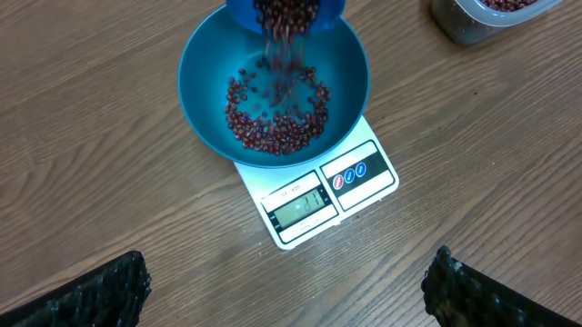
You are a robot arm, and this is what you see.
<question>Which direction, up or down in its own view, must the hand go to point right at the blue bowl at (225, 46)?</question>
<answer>up</answer>
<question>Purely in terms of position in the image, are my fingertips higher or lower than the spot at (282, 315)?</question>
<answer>higher</answer>
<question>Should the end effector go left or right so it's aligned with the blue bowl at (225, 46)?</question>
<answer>left</answer>
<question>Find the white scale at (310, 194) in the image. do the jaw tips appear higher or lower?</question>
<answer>lower</answer>
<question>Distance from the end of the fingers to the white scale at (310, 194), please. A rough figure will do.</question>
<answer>224 mm</answer>
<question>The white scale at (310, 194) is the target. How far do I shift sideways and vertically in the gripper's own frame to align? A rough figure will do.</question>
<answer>right by 20 mm, down by 97 mm</answer>
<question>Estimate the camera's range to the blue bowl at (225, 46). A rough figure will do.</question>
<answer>302 mm</answer>
